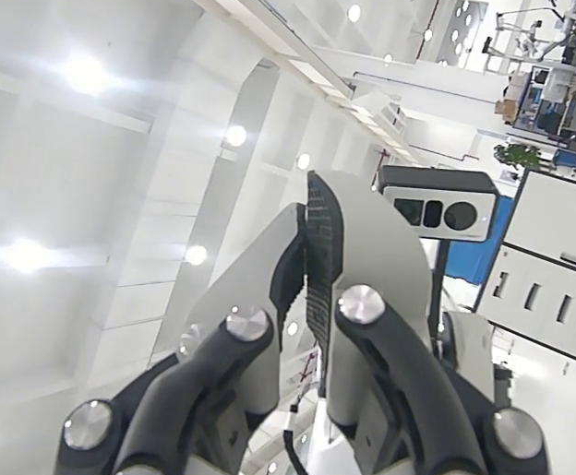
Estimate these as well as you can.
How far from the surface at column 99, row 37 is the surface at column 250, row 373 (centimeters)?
379.1 cm

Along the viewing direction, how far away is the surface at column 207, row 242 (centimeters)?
515.2 cm

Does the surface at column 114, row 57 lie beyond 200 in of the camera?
nope

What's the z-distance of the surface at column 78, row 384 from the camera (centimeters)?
439.0 cm

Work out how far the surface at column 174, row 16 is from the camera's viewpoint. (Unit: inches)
144.8 in

